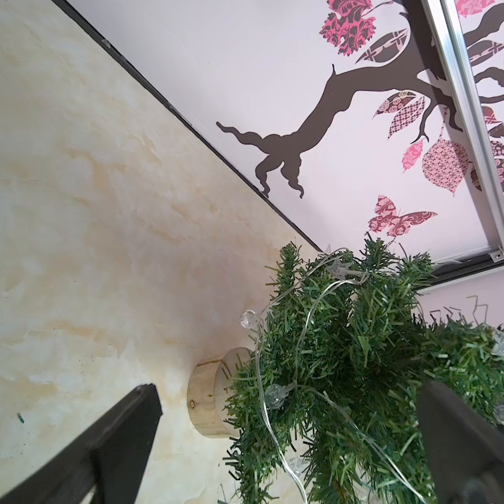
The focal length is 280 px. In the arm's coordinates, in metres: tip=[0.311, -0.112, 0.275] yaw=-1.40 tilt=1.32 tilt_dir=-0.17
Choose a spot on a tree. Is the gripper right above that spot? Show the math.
Tree: pixel (346, 350)
Where the gripper would land: (23, 451)
Offset right in the picture ≈ 0.140 m
Offset up in the picture ≈ 0.063 m
Picture right, in the arm's axes = (cos(yaw), sin(yaw)) = (cos(-1.40), sin(-1.40)) = (0.170, -0.985)
Picture up, in the arm's axes = (-sin(yaw), cos(yaw)) = (0.985, 0.170)
Move = offset right · picture right + offset up · picture up = 0.140 · (0.170, -0.985) + 0.063 · (0.985, 0.170) = (0.086, -0.127) m
New position = tip + move = (0.311, -0.112) + (0.086, -0.127) = (0.397, -0.239) m
Length of the move = √(0.086² + (-0.127)²) = 0.153 m
Lined up (within 0.02 m)? 0.153 ≥ 0.02, so no
